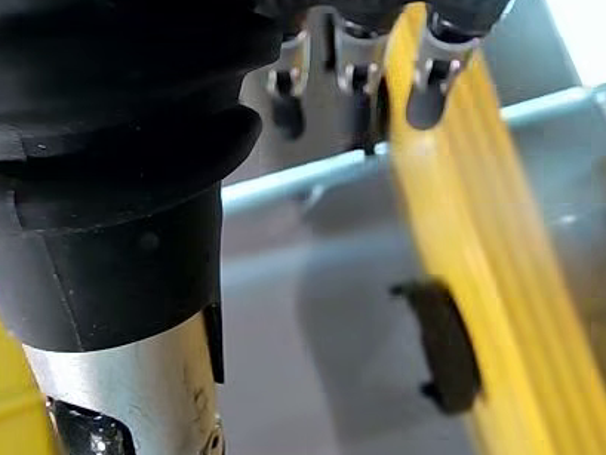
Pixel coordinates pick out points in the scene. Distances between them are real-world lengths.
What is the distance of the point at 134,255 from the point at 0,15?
0.120 ft

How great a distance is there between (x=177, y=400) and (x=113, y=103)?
6.3 cm

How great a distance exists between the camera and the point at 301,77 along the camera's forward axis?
0.524 ft

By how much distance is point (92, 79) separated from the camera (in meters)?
0.049

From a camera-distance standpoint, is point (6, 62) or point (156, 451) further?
point (156, 451)

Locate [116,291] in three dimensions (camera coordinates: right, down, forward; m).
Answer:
(-0.030, 0.010, 0.072)

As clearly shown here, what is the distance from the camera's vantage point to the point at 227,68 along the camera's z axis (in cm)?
6.0

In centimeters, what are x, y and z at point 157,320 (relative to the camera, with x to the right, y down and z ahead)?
(-2.5, 1.6, 7.9)

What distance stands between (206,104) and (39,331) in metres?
0.047

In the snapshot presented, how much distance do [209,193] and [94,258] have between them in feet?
0.066

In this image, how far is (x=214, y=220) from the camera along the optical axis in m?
0.079

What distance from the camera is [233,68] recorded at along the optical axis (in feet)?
0.201

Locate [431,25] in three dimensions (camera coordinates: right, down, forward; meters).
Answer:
(0.040, -0.062, 0.134)

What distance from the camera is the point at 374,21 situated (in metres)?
0.133

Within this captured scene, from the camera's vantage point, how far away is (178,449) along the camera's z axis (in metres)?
0.096

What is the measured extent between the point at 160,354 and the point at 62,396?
0.019 metres

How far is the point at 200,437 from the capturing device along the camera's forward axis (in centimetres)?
10.0

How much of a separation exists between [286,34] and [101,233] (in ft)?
0.277

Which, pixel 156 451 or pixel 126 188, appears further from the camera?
pixel 156 451

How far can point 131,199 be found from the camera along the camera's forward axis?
0.060 metres
